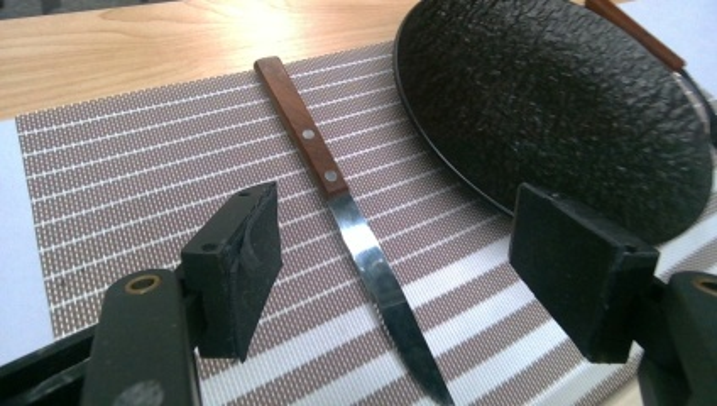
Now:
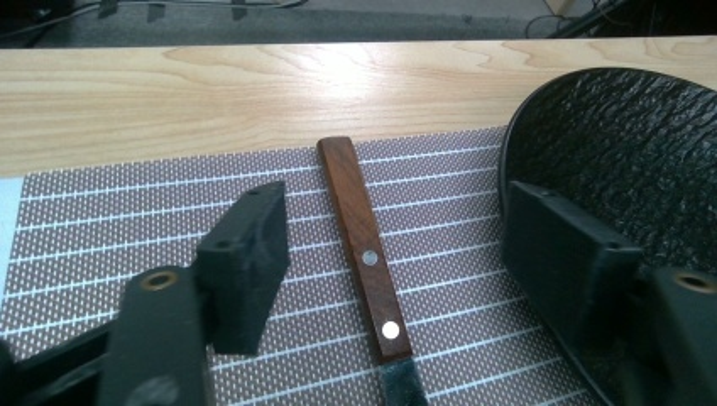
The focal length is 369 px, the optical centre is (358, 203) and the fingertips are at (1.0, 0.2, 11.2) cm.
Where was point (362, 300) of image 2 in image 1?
[309, 166]
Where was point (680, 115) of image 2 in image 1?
[527, 14]
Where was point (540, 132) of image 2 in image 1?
[422, 35]
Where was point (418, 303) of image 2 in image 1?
[350, 165]
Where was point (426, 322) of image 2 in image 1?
[358, 176]
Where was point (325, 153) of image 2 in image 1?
[262, 70]
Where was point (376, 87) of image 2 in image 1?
[294, 24]
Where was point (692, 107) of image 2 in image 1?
[535, 7]
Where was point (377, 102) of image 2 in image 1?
[296, 34]
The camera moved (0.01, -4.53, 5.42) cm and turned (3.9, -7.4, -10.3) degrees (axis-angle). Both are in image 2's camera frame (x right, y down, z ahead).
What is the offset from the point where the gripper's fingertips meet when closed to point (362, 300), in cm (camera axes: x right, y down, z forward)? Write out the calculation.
Same point in image 1: (309, 166)
Lens distortion: small
With the camera's turn undone = (309, 166) rotated by (-3.9, 7.4, 10.3) degrees = (362, 188)
Disparity in y = 188 - 300 = -112 px
Pixels from centre = 188 - 203 = -15 px
Depth = (focal length * move down - pixels from centre * move ahead) / disparity = (369 * (-4.53) - (-15) * 5.42) / (-112) = (-1671.57 - (-81.3)) / (-112) = -1590.27 / (-112) = 14.2 cm
Right of the camera = (x - centre x) * depth / focal length = (362 - 358) * 14.2 / 369 = 0.2 cm
Down from the camera = (y - centre y) * depth / focal length = (300 - 203) * 14.2 / 369 = 3.7 cm
Offset = (right, down, depth) - fingertips = (0.2, 3.7, 14.2) - (1.0, 0.2, 11.2) = (-0.8, 3.5, 3.0) cm
Would closing now pinch that exact spot? no
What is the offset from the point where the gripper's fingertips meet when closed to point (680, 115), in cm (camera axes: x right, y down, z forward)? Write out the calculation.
Same point in image 1: (527, 14)
Lens distortion: small
With the camera's turn undone = (527, 14) rotated by (-3.9, 7.4, 10.3) degrees = (613, 70)
Disparity in x = 613 - 680 = -67 px
Pixels from centre = 613 - 358 = 255 px
Depth = (focal length * move right - pixels from centre * move ahead) / disparity = (369 * 0.01 - 255 * 5.42) / (-67) = (3.69 - 1382.1) / (-67) = -1378.41 / (-67) = 20.6 cm
Right of the camera: about 18.2 cm
Down from the camera: about -4.9 cm
Offset = (right, down, depth) - fingertips = (18.2, -4.9, 20.6) - (1.0, 0.2, 11.2) = (17.2, -5.1, 9.4) cm
Would closing now pinch that exact spot? no
